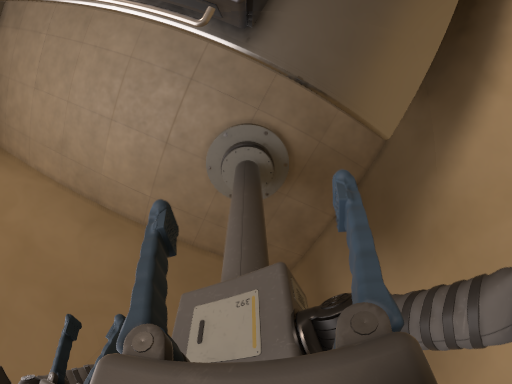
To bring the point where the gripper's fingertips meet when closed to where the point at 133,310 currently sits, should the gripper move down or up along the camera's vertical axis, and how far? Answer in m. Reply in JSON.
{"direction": "down", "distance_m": 0.043}

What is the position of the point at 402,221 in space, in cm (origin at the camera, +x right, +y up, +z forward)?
(80.3, -16.2, 108.1)

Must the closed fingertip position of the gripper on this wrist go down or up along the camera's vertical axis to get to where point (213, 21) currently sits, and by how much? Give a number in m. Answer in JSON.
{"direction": "up", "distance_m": 0.455}

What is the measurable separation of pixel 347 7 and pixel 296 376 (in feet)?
2.414

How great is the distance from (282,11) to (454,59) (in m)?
1.351

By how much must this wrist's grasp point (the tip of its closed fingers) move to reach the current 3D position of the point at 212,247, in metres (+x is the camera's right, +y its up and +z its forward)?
(-0.357, -0.452, 1.675)

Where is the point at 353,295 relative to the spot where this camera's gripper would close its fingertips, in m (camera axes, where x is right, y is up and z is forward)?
(0.046, -0.038, -0.088)

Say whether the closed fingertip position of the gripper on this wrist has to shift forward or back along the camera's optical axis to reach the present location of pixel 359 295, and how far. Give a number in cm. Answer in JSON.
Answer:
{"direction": "back", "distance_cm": 10.2}

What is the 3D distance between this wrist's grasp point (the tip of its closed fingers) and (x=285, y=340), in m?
0.313

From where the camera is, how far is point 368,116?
0.614 meters

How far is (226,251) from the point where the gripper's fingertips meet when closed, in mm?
580

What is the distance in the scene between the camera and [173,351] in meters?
0.068

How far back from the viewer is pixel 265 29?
1.637ft

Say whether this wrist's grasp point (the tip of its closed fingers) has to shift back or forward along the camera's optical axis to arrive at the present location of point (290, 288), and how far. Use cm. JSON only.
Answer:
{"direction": "forward", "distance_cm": 28.6}

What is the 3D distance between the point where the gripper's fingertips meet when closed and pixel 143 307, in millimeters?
113

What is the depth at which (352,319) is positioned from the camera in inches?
2.42

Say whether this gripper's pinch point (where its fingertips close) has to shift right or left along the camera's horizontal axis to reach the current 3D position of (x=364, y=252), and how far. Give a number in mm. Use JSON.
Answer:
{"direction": "right", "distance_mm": 52}

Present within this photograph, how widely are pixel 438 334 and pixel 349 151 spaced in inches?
56.90

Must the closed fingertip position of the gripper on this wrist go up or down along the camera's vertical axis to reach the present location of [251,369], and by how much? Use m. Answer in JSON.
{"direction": "down", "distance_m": 0.036}

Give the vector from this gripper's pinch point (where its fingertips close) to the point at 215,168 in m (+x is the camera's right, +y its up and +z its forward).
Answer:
(-0.259, 0.160, 1.295)
